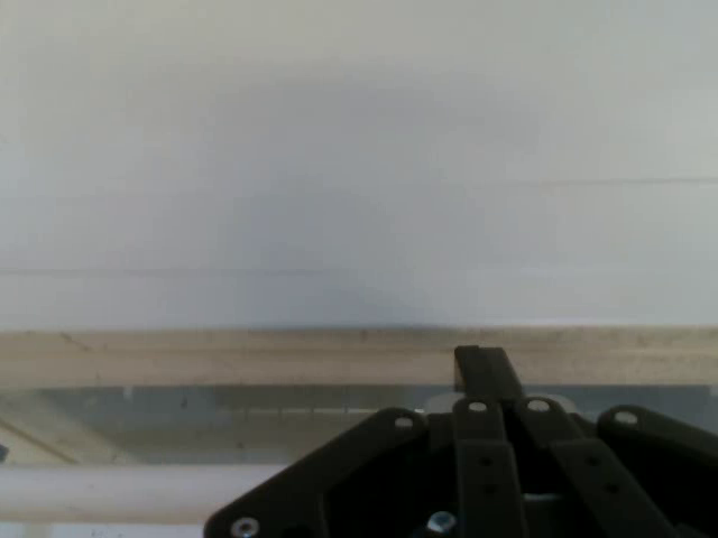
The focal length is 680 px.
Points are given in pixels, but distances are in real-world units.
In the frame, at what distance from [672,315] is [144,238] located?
0.190 m

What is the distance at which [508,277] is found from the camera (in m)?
0.241

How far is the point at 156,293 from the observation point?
249 millimetres

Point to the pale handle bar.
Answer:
(123, 493)

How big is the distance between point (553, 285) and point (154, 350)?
0.146m

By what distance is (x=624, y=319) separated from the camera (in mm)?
232

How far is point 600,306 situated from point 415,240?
0.223 feet

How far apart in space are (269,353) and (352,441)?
129mm

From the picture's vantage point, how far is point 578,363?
24.7 centimetres

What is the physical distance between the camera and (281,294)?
0.805 ft

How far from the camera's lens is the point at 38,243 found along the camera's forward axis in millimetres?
260

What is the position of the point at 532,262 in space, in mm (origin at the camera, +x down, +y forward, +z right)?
(-2, 243, 62)

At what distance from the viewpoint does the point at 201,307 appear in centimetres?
24.6

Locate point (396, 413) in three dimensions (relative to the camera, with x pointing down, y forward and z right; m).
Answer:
(0.029, 0.136, 0.007)

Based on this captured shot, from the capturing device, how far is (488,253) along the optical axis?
0.804 ft
